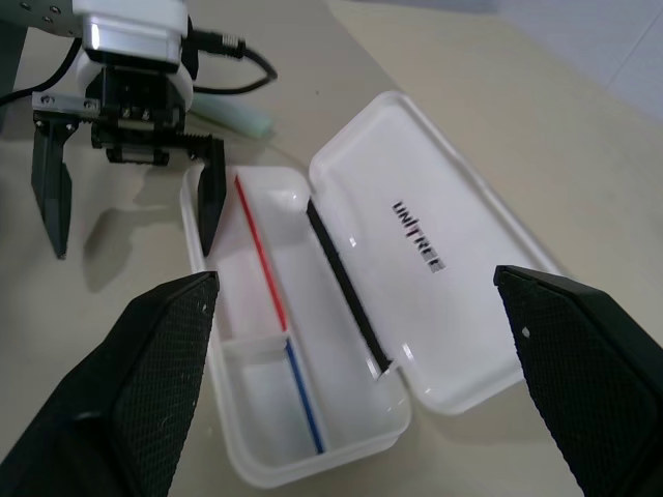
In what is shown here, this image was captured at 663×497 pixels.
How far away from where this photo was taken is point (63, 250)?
218 mm

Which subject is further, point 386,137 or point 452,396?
point 386,137

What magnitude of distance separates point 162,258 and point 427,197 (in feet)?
0.54

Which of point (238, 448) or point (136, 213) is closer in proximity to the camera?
point (238, 448)

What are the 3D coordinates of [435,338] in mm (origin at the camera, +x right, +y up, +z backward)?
(58, -48, -217)

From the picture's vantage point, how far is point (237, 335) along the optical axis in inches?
9.02

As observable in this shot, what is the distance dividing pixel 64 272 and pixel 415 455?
0.703ft

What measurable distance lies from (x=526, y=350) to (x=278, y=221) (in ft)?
0.74

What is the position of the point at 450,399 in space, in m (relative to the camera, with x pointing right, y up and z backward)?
(0.063, -0.076, -0.206)

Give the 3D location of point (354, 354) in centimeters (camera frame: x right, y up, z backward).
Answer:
(1.6, -6.0, -23.3)

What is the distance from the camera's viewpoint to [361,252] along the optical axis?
0.26m

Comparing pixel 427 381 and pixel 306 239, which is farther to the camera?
pixel 306 239

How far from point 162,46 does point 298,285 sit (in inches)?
5.93

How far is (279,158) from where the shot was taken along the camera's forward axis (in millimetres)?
337

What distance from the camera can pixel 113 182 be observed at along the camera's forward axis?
281 millimetres

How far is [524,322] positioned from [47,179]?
23.3cm

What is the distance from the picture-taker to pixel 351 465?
0.627 ft

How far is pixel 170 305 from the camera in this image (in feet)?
0.24

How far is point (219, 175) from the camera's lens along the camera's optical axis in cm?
25.6

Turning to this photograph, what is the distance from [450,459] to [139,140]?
0.797 ft

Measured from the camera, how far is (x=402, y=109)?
0.27 m
